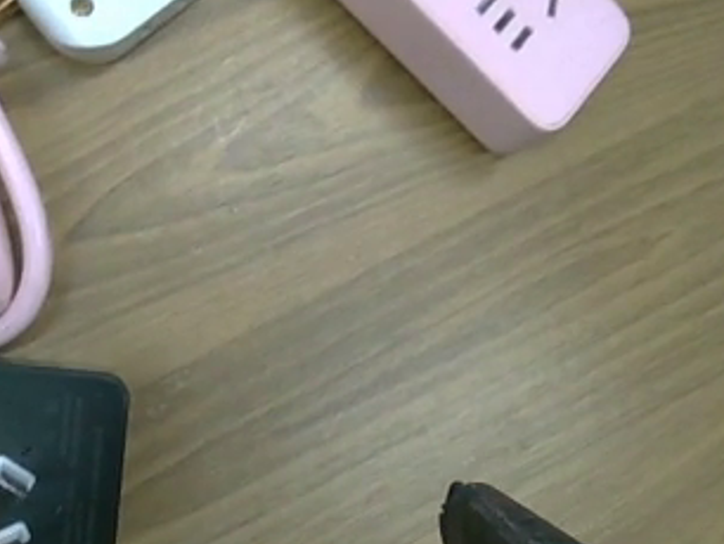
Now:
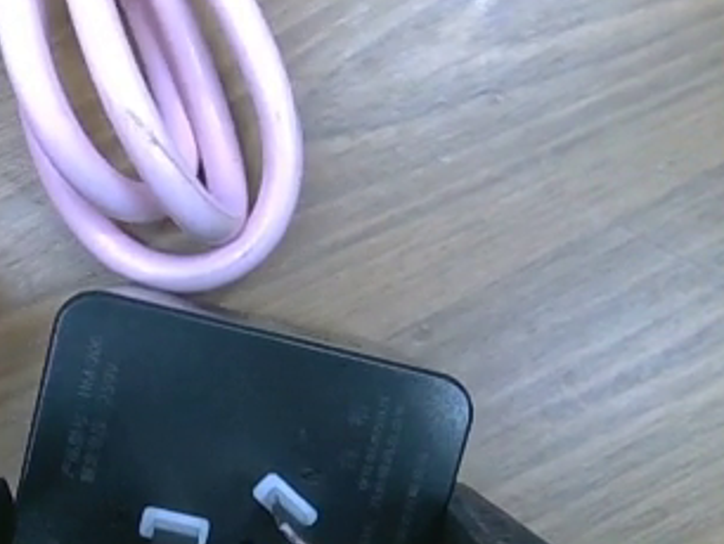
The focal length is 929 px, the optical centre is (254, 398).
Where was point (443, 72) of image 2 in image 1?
[195, 189]
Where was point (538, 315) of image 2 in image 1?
[267, 363]
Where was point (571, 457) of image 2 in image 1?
[295, 466]
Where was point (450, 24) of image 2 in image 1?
[199, 156]
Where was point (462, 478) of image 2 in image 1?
[216, 483]
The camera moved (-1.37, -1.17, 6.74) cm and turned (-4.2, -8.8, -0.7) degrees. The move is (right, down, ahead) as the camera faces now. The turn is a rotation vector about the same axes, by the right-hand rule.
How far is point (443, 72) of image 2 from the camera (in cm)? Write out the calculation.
Same point in image 1: (195, 189)
Lens distortion: small
Corrected for the turn = (195, 189) rotated by (4.2, 8.8, 0.7) degrees = (341, 116)
Parallax in x = 341 − 443 = -102 px
Pixels from centre = 341 − 254 = 87 px
Depth = (focal length × move right − pixels from centre × move ahead) / parallax = (929 × (-1.37) − 87 × 6.74) / (-102) = (-1272.73 − 586.38) / (-102) = -1859.11 / (-102) = 18.2 cm
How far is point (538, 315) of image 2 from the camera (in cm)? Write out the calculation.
Same point in image 1: (267, 363)
Lens distortion: small
Corrected for the turn = (267, 363) rotated by (4.2, 8.8, 0.7) degrees = (413, 294)
Parallax in x = 413 − 538 = -125 px
Pixels from centre = 413 − 254 = 159 px
Depth = (focal length × move right − pixels from centre × move ahead) / parallax = (929 × (-1.37) − 159 × 6.74) / (-125) = (-1272.73 − 1071.66) / (-125) = -2344.39 / (-125) = 18.8 cm
